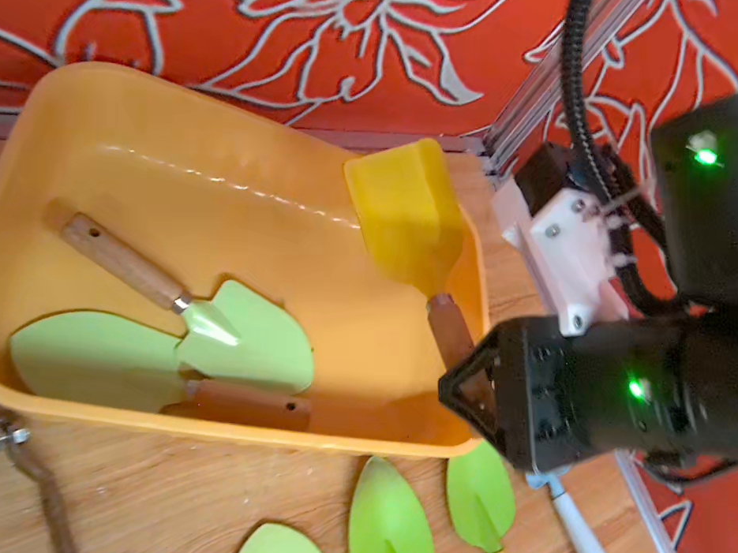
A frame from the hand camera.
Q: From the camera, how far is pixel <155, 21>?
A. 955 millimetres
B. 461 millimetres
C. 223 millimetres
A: B.
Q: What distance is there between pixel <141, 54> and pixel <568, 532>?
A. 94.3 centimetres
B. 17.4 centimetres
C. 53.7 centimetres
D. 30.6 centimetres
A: C.
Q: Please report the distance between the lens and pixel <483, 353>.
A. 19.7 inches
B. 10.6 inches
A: B.
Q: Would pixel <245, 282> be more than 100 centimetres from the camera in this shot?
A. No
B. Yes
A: A.
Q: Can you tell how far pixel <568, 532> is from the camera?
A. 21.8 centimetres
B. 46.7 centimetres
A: B.
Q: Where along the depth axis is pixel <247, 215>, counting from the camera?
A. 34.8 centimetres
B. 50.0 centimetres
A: B.
